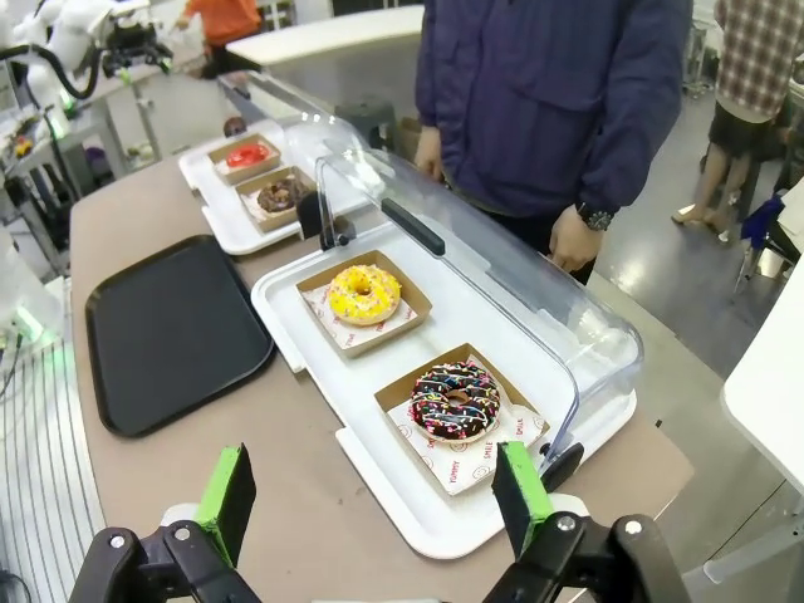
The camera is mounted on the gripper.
Does the sprinkled donut at (454,398) fit in 5 centimetres of space side to side? Yes or no?
=> No.
How long would a straight line from the sprinkled donut at (454,398) to the black tray at (177,332) be? A rough figure will do.
=> 40 centimetres.
Report the depth value at the black tray. A rough figure will do.
=> 59 centimetres.
